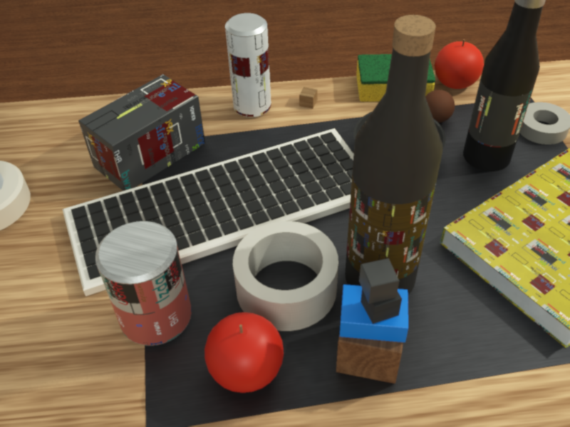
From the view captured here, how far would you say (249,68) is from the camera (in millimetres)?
818

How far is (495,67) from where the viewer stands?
70.1 centimetres

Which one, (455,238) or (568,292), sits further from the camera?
(455,238)

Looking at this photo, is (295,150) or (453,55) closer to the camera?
(295,150)

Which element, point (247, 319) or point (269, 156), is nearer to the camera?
point (247, 319)

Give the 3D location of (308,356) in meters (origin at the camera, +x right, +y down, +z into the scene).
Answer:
(0.023, 0.141, 0.621)

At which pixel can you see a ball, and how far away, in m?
(440, 104), 0.831 m

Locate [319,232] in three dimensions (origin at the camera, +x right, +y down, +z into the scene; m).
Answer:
(0.036, 0.020, 0.668)

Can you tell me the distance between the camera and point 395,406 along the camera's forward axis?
584mm

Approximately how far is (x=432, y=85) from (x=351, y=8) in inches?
73.18

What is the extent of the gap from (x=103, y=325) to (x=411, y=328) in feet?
1.031

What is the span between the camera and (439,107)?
831mm

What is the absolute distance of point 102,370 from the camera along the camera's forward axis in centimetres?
61.7

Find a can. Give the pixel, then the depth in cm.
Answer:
[144,282], 55.7 cm

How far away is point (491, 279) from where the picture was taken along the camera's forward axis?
2.205 ft

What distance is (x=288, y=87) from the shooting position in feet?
3.048

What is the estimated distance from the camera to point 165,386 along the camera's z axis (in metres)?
0.603

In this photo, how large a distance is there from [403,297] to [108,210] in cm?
36.5

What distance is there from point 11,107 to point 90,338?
0.433 m

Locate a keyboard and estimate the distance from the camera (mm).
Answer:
(221, 201), 747 mm
